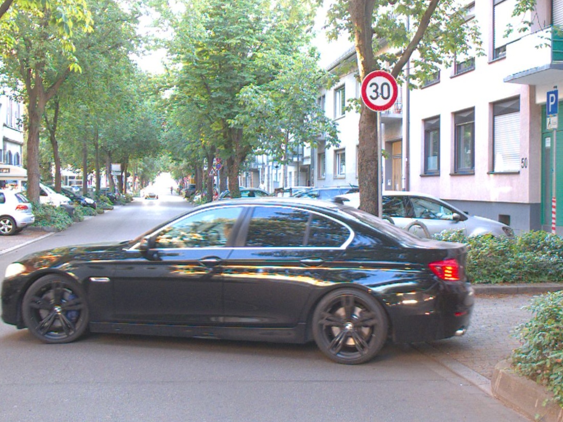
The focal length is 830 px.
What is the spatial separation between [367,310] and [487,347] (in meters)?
1.42

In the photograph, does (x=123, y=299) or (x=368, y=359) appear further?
(x=123, y=299)

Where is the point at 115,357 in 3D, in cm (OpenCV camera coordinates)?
(-150, 127, 758)

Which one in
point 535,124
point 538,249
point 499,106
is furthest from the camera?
point 499,106

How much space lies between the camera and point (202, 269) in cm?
788

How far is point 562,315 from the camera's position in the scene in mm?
6071

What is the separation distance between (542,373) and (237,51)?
34977 mm

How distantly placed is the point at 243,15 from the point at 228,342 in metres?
28.9

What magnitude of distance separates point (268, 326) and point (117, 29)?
22.7 metres

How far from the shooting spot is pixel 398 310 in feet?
24.5

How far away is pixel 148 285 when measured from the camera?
8.00 m

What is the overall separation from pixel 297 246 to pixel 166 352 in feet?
5.62

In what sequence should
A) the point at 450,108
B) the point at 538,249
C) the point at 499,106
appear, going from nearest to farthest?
the point at 538,249 → the point at 499,106 → the point at 450,108

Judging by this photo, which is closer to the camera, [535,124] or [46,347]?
[46,347]

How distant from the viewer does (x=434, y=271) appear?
744cm

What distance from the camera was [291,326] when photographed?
304 inches

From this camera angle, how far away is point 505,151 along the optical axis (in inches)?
910

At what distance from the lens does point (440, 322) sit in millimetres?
7481

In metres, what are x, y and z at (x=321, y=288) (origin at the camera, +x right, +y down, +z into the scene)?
(0.37, 0.68, 7.58)

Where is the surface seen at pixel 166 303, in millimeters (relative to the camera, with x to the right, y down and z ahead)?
(-1106, 847, 7996)

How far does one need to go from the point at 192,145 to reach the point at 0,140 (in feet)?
46.9

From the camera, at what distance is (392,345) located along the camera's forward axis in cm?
747

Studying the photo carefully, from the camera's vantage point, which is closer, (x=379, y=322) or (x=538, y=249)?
(x=379, y=322)
